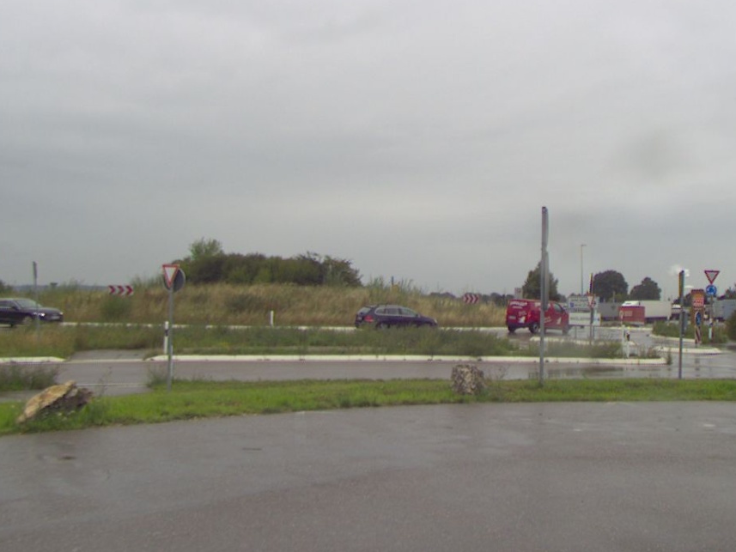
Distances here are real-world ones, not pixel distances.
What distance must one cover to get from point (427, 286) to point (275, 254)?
12.9m

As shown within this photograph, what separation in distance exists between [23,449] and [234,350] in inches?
880

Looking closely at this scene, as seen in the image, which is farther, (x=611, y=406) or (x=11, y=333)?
(x=11, y=333)

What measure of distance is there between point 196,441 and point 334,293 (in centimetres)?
5014

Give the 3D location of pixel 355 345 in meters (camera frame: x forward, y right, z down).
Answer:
(31.62, -0.47, 2.51)

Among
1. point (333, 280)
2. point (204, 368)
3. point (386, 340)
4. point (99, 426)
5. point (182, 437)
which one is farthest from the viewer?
point (333, 280)

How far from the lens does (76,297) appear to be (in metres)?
50.5

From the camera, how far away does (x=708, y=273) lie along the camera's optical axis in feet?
152

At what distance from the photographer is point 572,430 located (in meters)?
9.26

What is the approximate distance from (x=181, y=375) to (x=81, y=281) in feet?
124

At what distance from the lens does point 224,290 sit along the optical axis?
51.1 m

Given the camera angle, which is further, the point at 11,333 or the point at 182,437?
the point at 11,333

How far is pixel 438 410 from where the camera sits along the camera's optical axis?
10.6 metres

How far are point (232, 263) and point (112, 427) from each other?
5494 cm

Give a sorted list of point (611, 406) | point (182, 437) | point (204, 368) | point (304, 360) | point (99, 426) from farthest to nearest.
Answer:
1. point (304, 360)
2. point (204, 368)
3. point (611, 406)
4. point (99, 426)
5. point (182, 437)

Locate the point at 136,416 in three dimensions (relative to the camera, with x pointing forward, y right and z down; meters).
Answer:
(9.76, -2.63, 1.55)

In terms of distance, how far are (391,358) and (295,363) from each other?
362cm

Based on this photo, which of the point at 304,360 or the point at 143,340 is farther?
the point at 143,340

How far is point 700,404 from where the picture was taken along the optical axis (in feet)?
38.8

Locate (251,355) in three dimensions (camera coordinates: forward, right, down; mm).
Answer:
(30043, -4086, 2713)

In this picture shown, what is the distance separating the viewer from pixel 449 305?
5357 cm

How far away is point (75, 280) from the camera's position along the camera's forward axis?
191ft

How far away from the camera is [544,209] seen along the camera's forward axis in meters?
13.4
